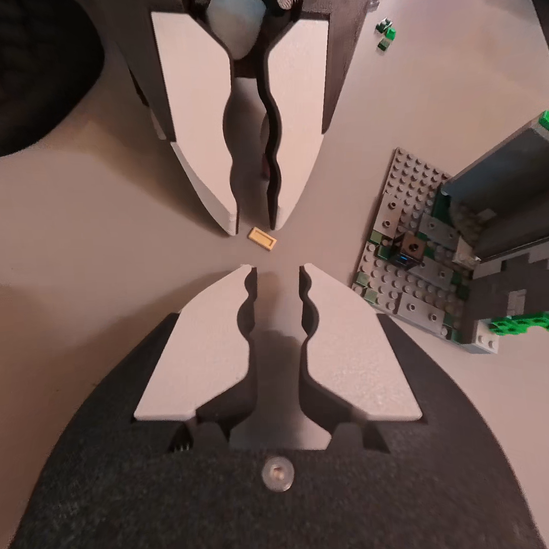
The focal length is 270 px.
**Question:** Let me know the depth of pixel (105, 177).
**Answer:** 6.3 inches

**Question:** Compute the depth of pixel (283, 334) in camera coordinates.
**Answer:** 6.1 inches

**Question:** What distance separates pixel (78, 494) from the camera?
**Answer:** 1.9 inches

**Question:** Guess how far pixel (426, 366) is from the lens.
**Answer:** 2.9 inches

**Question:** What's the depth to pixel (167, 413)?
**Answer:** 2.5 inches

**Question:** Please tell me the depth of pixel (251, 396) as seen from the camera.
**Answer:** 3.0 inches

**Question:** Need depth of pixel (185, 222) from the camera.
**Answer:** 6.4 inches

